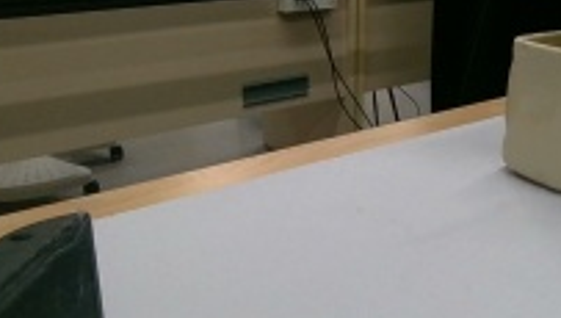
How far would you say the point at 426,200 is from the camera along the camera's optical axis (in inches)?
17.53

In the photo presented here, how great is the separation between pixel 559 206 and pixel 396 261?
149 millimetres

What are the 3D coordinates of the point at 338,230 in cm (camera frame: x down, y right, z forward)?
(4.9, 4.0, 40.4)

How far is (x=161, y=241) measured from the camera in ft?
1.320

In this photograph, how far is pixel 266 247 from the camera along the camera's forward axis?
0.388 m

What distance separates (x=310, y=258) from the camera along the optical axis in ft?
1.221

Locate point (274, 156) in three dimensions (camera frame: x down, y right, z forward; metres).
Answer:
(-0.002, -0.004, 0.594)

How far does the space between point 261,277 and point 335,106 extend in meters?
1.525

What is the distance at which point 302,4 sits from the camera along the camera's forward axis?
5.355 feet

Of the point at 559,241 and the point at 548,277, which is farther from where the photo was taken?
the point at 559,241

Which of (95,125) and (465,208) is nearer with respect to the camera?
(465,208)

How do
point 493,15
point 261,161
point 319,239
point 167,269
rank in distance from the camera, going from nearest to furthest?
1. point 167,269
2. point 319,239
3. point 261,161
4. point 493,15

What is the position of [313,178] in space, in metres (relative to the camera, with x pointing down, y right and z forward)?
(0.016, 0.028, 0.493)

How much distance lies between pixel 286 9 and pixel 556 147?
1.264 m

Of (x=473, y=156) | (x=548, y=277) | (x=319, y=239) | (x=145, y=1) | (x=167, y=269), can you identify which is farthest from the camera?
(x=145, y=1)

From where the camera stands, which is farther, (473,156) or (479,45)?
(479,45)

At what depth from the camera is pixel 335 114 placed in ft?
6.123

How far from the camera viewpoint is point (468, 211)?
0.425 m

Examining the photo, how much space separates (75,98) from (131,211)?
107.2cm

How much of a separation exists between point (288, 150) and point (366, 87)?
4.090 feet

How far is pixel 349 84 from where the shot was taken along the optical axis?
5.876ft

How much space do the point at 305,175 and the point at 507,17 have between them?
102.3 centimetres

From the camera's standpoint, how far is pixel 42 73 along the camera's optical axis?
54.69 inches
